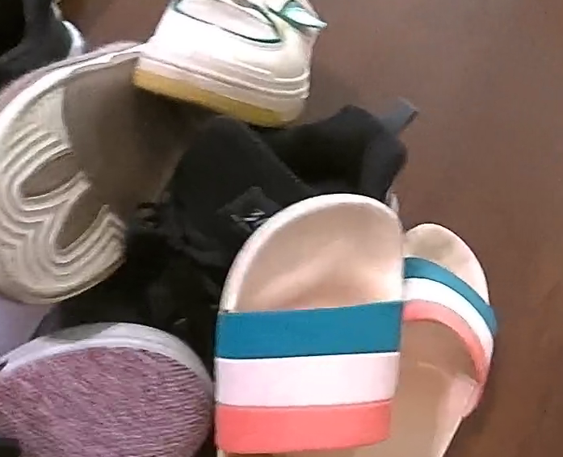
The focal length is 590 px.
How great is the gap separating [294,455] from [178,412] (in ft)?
0.214

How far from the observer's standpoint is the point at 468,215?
51.0 centimetres

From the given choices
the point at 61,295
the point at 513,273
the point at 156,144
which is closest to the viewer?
the point at 61,295

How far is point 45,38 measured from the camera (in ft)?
1.267

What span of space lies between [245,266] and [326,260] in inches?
1.69

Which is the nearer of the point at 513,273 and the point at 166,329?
the point at 166,329

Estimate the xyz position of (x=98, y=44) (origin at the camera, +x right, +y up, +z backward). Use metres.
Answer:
(-0.155, 0.170, -0.512)

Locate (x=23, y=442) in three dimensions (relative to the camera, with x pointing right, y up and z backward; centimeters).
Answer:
(-11.6, -9.7, -24.5)

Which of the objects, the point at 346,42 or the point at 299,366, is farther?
the point at 346,42

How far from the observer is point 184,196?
320mm

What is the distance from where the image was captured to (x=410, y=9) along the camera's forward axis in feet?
1.985

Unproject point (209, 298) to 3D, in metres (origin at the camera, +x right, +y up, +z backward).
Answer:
(-0.039, -0.037, -0.321)

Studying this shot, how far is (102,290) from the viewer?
33.3cm

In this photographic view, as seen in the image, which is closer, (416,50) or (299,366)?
(299,366)

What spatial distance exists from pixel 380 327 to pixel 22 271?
174 mm

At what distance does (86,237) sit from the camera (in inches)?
11.43

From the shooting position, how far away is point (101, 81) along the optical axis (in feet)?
1.083

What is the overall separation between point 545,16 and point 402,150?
0.457m

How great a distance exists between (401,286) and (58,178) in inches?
7.21

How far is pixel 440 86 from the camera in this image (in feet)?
1.853

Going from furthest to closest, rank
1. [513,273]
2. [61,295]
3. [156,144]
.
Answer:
[513,273]
[156,144]
[61,295]

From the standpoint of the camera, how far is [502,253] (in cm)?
50.2

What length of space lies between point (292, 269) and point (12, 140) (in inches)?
5.91
